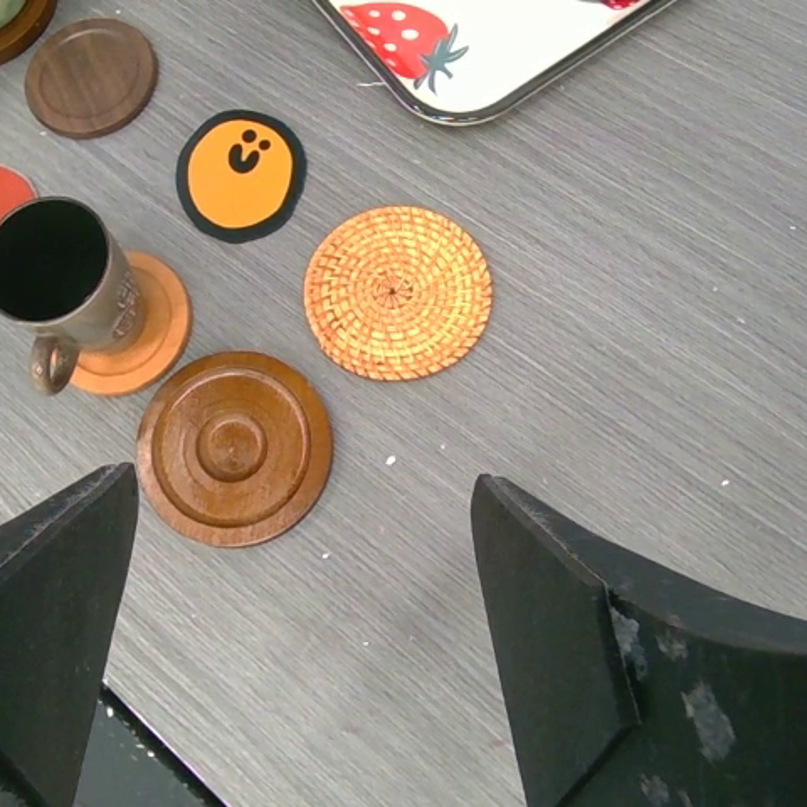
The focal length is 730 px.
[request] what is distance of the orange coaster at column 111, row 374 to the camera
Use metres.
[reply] 0.423 m.
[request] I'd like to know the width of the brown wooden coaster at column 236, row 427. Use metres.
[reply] 0.108 m.
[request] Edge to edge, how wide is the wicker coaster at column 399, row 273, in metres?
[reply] 0.106 m.
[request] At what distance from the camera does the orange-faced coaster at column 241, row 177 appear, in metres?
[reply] 0.449 m.
